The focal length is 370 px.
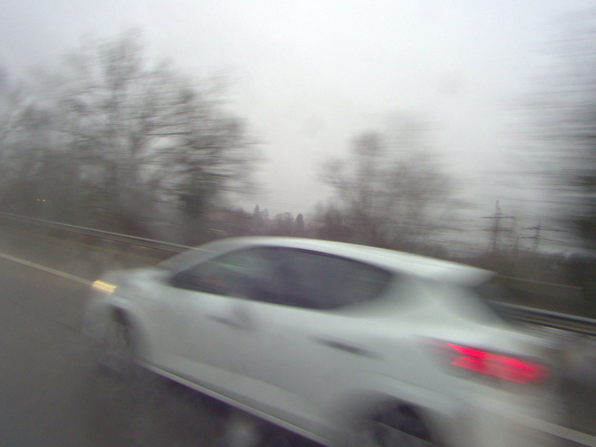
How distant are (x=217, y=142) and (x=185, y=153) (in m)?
3.44

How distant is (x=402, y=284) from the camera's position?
2344 millimetres

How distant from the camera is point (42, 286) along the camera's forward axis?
669 centimetres

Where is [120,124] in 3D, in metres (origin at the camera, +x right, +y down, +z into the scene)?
(-11.40, -6.09, 23.37)

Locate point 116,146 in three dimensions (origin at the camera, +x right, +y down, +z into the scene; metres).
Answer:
(-10.87, -4.40, 21.65)

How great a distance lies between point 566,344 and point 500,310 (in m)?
10.3

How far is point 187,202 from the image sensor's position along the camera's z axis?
19072 millimetres

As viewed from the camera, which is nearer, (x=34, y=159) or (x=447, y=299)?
(x=447, y=299)

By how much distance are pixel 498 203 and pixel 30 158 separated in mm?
30551

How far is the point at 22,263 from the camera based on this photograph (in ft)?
28.7

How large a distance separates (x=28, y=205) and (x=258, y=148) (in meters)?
15.7

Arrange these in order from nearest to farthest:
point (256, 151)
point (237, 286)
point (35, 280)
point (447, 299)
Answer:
point (447, 299), point (237, 286), point (35, 280), point (256, 151)

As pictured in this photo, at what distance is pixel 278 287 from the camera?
262 centimetres

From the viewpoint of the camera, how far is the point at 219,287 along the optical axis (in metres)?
3.34

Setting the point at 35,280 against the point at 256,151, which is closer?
the point at 35,280

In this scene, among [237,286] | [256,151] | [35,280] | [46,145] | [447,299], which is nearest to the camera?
[447,299]

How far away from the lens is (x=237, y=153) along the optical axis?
67.7 ft

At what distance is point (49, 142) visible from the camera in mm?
27168

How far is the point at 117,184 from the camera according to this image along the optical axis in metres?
21.8

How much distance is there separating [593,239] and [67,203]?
31.8 meters

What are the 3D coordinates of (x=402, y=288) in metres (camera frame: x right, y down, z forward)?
(0.67, 0.40, 2.36)

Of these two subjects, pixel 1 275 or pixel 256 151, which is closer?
pixel 1 275

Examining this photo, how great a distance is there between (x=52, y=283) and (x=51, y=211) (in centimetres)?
2063
